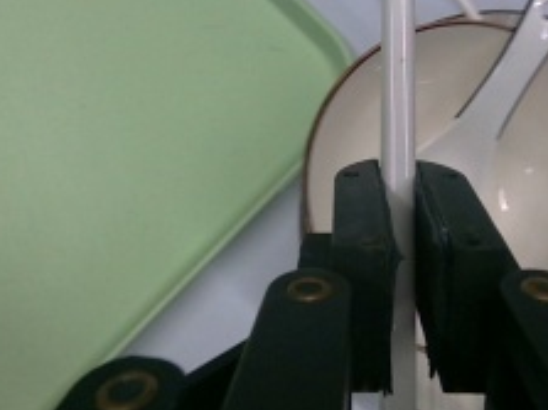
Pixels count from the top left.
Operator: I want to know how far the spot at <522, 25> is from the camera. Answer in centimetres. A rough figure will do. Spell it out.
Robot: seventeen centimetres
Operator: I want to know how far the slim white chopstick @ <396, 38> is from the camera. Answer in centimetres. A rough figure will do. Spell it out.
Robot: ten centimetres
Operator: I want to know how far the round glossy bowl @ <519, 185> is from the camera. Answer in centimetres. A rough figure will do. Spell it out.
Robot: twenty-two centimetres
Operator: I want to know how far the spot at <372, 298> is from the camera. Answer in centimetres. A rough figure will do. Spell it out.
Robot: seven centimetres
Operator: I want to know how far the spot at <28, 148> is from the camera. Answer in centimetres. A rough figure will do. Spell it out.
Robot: twenty-five centimetres
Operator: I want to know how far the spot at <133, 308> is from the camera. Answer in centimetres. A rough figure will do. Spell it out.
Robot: twenty-four centimetres
